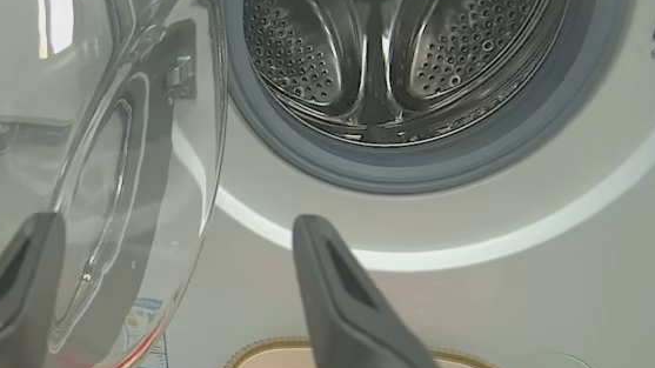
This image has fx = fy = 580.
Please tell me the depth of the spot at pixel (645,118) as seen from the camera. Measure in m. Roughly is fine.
0.53m.

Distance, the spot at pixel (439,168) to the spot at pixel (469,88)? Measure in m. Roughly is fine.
0.07m.

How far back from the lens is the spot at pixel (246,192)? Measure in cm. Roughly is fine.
56cm.

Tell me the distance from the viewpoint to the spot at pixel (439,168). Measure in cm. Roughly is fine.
55cm.

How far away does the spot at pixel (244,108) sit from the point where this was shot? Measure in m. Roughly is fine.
0.52m.

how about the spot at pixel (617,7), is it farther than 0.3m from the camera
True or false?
True.

